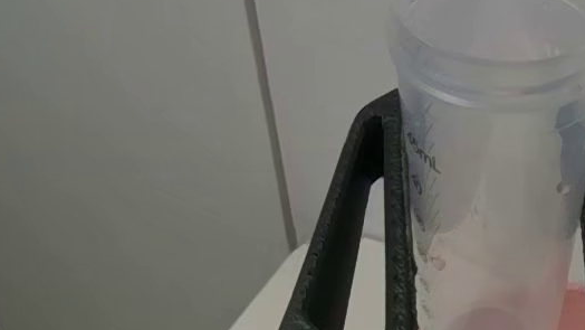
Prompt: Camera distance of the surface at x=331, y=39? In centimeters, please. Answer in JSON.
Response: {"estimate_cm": 31.6}

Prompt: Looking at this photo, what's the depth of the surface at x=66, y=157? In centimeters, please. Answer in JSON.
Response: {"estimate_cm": 49.6}

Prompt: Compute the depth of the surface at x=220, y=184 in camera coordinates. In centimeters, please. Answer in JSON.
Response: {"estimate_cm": 42.4}

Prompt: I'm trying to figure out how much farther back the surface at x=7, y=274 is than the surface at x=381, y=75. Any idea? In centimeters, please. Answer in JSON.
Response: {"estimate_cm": 37.1}

